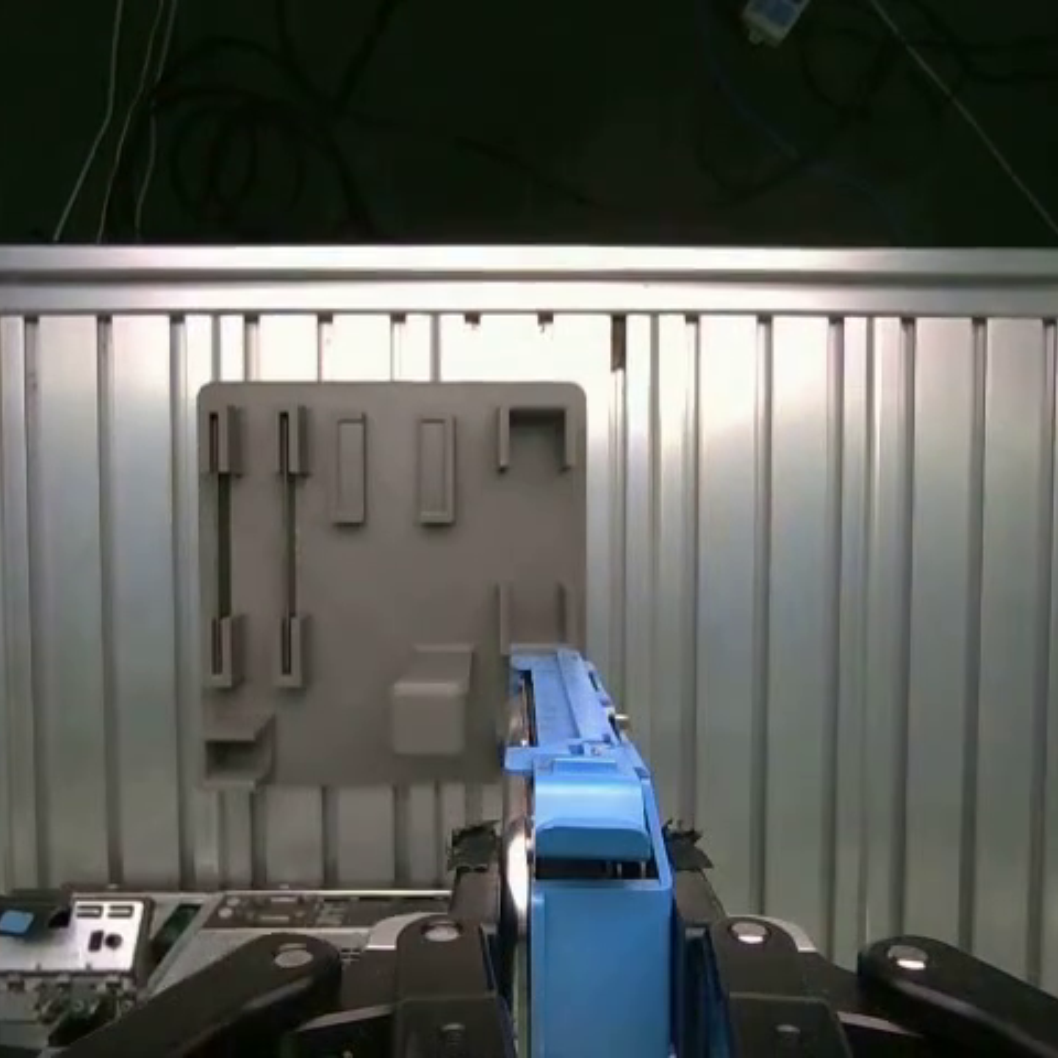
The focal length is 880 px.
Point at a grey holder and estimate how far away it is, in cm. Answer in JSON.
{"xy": [393, 527], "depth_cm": 46.5}
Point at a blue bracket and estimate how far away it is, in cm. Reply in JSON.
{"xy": [602, 882], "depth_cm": 13.0}
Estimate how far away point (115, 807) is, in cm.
48.0
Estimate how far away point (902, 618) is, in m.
0.480
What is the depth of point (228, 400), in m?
0.460
